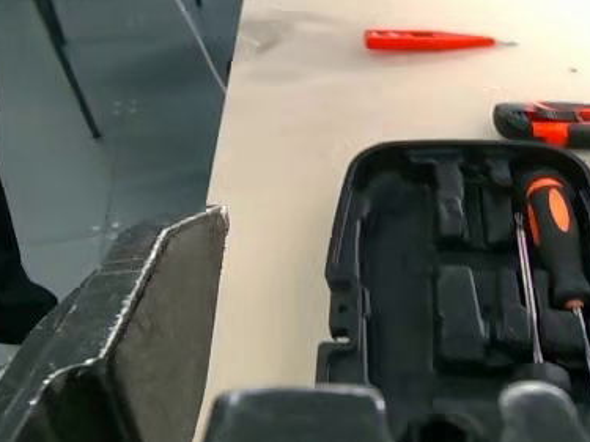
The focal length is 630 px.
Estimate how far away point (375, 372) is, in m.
0.28
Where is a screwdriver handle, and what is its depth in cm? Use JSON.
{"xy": [551, 221], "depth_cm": 32.4}
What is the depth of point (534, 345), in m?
0.28
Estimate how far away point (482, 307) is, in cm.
29.8
